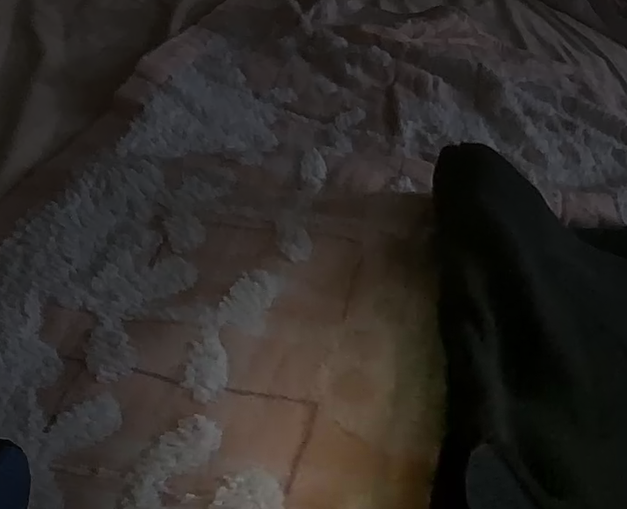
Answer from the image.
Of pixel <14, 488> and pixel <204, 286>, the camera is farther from pixel <204, 286>.
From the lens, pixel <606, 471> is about 149 millimetres away.
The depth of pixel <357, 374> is 185 millimetres.
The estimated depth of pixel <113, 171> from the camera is 219 millimetres.
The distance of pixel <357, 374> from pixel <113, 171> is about 131 millimetres.
